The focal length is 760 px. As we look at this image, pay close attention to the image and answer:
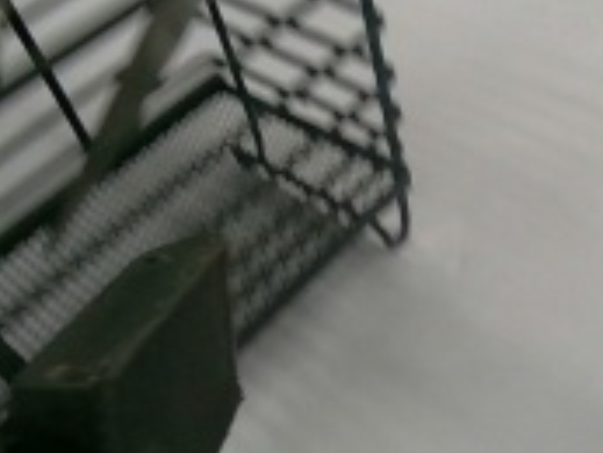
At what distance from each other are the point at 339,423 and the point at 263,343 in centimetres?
3.5

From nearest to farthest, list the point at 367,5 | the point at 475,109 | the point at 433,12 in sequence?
the point at 367,5 < the point at 475,109 < the point at 433,12

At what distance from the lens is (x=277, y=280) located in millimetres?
232

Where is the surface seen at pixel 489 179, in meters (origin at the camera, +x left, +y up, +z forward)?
(-0.060, 0.015, 0.235)

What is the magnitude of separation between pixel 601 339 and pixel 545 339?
0.57 inches

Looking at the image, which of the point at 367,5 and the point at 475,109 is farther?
the point at 475,109

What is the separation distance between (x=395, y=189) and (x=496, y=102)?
68 mm

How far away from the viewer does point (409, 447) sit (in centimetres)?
18.3

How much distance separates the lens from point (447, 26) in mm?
293

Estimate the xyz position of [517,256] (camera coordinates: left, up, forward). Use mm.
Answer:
(-63, -9, 213)

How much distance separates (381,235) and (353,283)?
1.7 centimetres

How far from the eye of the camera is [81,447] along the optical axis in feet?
0.222

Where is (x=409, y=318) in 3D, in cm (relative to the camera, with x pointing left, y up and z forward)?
(-3.0, -2.6, 20.8)

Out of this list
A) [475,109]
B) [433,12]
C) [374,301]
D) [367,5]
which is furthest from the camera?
[433,12]

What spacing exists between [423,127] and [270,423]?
0.376 feet

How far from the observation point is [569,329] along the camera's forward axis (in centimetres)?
19.3

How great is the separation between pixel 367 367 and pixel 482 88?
117 millimetres

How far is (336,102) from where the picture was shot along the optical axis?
280mm

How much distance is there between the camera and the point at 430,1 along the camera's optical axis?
307 mm

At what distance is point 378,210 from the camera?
22.2cm

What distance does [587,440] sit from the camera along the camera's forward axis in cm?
17.2

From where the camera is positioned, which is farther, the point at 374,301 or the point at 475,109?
the point at 475,109
